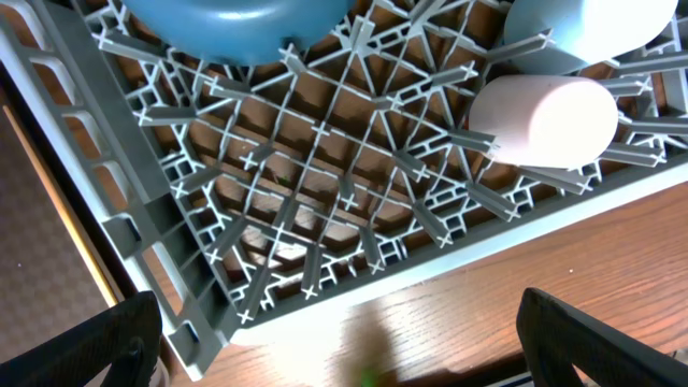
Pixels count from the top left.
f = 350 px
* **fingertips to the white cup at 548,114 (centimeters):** 20
